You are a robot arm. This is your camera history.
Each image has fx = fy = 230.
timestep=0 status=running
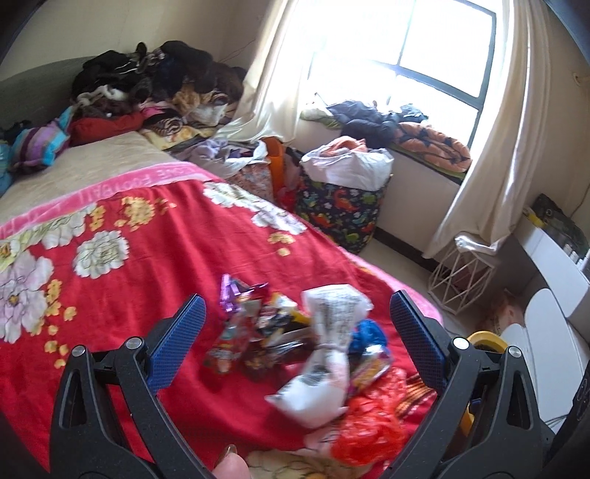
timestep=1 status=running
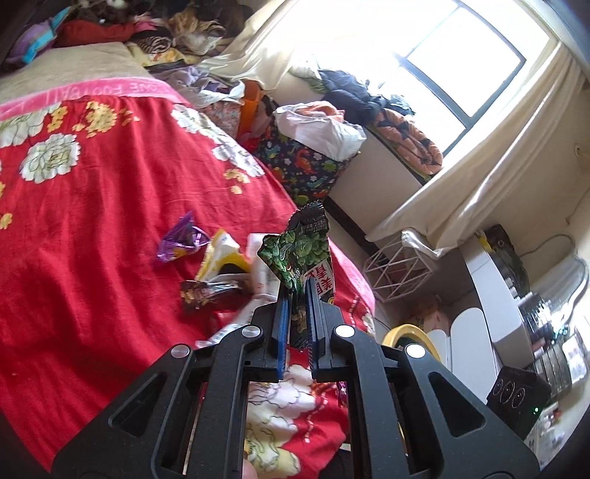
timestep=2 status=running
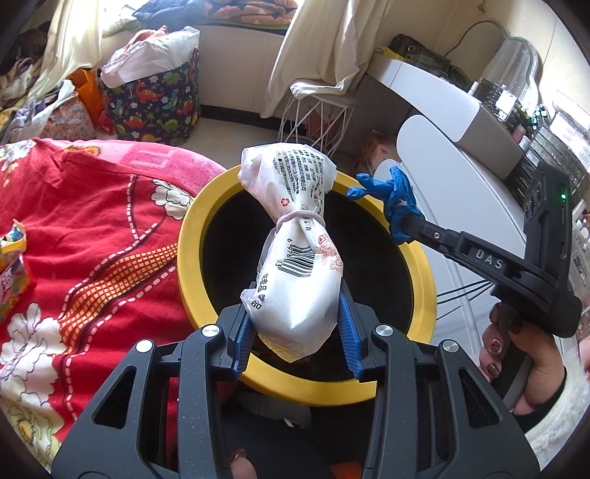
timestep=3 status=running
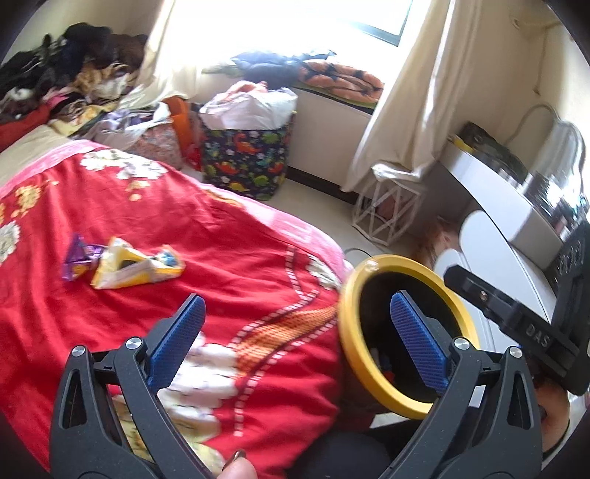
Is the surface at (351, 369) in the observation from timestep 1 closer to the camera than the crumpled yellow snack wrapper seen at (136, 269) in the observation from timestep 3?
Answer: yes
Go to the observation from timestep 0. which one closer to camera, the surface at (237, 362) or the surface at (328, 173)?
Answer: the surface at (237, 362)
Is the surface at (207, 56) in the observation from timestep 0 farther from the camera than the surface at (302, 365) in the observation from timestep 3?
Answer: yes
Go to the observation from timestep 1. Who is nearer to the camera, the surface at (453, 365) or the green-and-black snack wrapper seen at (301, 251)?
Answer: the green-and-black snack wrapper seen at (301, 251)
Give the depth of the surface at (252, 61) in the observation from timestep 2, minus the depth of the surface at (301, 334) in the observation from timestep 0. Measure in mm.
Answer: 756 millimetres
